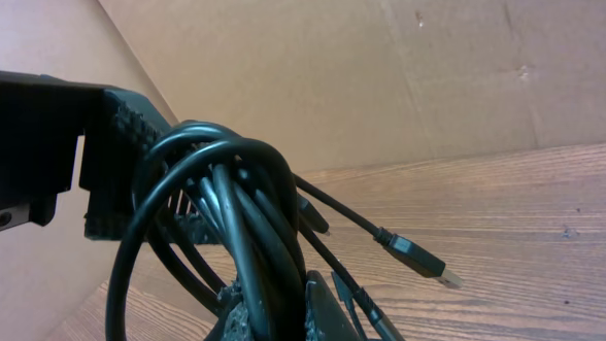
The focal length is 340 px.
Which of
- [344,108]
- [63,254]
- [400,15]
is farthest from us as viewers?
[63,254]

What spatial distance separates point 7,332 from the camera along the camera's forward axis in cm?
69.8

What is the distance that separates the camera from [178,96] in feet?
2.838

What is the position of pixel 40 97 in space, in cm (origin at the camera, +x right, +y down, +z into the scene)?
(-9.2, -2.6, 11.3)

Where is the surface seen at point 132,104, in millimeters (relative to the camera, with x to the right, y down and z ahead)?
(-70, -27, 133)

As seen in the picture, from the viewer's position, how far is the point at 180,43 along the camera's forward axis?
0.733 metres

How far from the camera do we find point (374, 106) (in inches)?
22.44

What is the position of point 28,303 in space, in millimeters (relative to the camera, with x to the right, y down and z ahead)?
(-611, 296, 725)

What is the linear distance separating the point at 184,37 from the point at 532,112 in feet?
2.161

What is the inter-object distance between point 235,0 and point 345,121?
0.293 metres

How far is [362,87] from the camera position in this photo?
558 millimetres

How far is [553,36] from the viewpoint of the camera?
38.8 centimetres

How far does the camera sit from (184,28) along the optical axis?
2.286 ft

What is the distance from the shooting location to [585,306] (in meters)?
0.292

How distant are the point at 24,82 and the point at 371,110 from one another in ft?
1.711

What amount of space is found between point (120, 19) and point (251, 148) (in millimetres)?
926

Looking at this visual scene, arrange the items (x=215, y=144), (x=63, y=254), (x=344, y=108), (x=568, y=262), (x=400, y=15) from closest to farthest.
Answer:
(x=215, y=144) < (x=568, y=262) < (x=400, y=15) < (x=344, y=108) < (x=63, y=254)

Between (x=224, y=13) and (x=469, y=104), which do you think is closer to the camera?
(x=469, y=104)

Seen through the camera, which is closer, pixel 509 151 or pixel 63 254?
pixel 509 151

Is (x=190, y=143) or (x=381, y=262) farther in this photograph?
(x=381, y=262)

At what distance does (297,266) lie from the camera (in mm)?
78

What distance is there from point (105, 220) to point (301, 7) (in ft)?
1.596

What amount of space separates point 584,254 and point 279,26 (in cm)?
51.3
